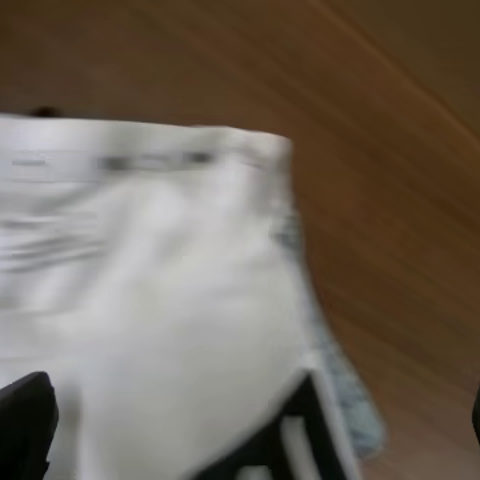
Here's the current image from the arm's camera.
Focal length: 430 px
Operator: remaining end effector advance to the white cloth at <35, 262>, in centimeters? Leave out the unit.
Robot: 15.8
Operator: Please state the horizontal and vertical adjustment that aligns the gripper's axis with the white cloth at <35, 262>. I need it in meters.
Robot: left 0.141, then down 0.054
